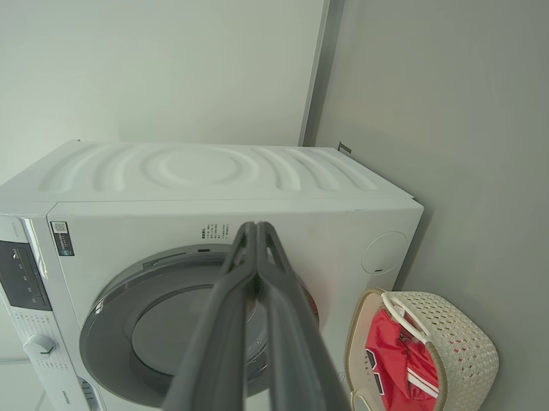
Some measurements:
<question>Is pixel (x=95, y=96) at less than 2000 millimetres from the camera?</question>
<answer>yes</answer>
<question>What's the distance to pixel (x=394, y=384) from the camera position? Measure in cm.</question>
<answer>52.7 centimetres</answer>
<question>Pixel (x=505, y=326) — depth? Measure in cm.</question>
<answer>44.0 centimetres</answer>
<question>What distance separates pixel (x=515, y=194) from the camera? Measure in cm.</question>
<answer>43.9 centimetres</answer>
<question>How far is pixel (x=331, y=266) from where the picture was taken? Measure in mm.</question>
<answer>532 millimetres</answer>
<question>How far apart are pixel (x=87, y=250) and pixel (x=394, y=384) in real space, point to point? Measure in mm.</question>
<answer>604 millimetres</answer>
